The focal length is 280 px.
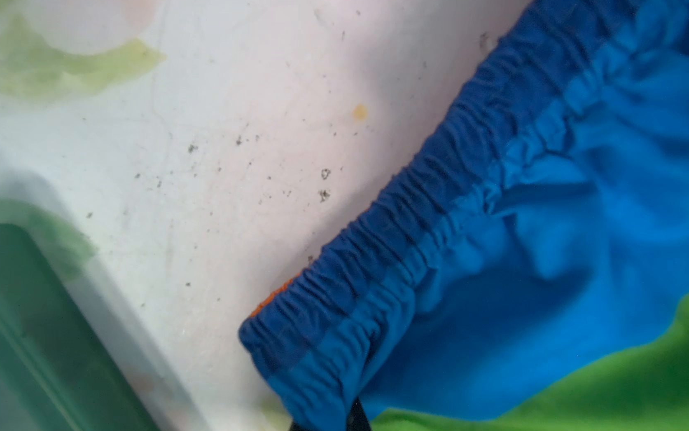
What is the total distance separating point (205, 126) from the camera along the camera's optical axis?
0.082 meters

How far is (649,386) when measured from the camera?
0.096 m

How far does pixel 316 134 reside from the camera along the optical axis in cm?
8.7

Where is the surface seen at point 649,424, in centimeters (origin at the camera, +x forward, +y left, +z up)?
(9.7, -10.5, -6.7)

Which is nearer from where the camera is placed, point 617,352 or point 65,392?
point 65,392

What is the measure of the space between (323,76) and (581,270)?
0.301ft

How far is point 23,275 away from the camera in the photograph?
0.069 meters

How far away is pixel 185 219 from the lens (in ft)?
0.270

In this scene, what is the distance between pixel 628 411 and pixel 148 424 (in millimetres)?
161

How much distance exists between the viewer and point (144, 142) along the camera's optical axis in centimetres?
7.9

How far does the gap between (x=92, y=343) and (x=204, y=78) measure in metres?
0.082

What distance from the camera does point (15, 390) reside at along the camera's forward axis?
0.059 m

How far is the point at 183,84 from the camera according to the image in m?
0.080

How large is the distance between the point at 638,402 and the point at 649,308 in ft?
0.114

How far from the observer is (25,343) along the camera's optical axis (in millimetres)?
63

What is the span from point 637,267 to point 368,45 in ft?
0.326

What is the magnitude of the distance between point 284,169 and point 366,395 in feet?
0.245

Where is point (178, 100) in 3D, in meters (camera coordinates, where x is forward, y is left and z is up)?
(0.080, 0.049, 0.031)

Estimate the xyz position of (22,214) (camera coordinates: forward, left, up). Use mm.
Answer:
(75, 93, 1)
